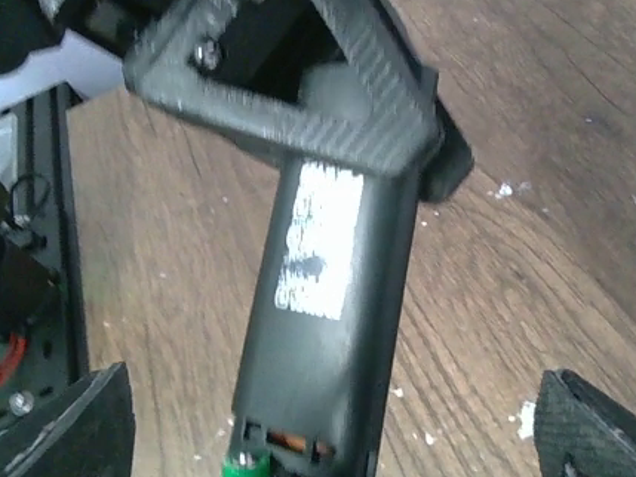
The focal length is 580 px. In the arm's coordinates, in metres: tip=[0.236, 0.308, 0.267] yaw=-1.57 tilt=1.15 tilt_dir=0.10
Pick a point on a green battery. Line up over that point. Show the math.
Green battery: at (246, 474)
Where the gripper would land: (393, 465)
Error right in the picture ≈ -0.029 m
Error up in the picture ≈ -0.003 m
Picture right, in the arm's axes = (cos(yaw), sin(yaw)) = (cos(-1.57), sin(-1.57)) = (0.001, -1.000)
Picture up, in the arm's axes = (-sin(yaw), cos(yaw)) = (1.000, 0.001)
Move = error right * picture right + error up * picture up = -0.029 * (0.001, -1.000) + (-0.003) * (1.000, 0.001) = (-0.003, 0.029) m
New position = tip + move = (0.236, 0.308) + (-0.003, 0.029) = (0.233, 0.337) m
Length of the move = sqrt((-0.003)^2 + 0.029^2) = 0.029 m
Lined up to begin with (within 0.02 m)? 0.029 >= 0.02, so no
